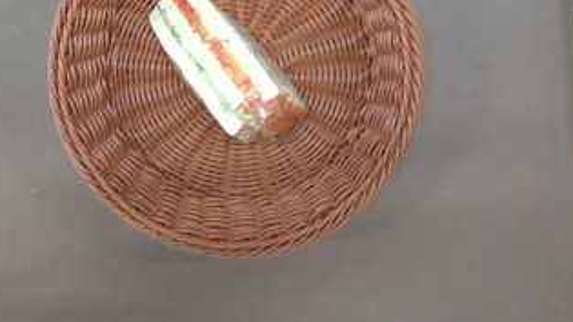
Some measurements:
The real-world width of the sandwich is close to 5.4 cm.
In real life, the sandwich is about 14.2 cm long.
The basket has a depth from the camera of 60.0 cm.
